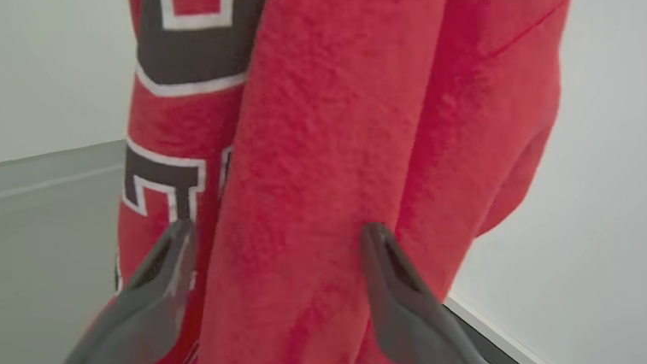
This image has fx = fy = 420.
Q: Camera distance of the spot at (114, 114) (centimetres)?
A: 72.3
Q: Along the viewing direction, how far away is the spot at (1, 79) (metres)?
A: 0.503
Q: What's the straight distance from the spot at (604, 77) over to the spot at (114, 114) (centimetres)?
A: 75.5
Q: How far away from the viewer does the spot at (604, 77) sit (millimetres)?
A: 576
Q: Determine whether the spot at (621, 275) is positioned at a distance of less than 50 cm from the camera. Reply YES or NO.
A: NO
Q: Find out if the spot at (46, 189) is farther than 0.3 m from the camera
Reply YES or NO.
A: YES
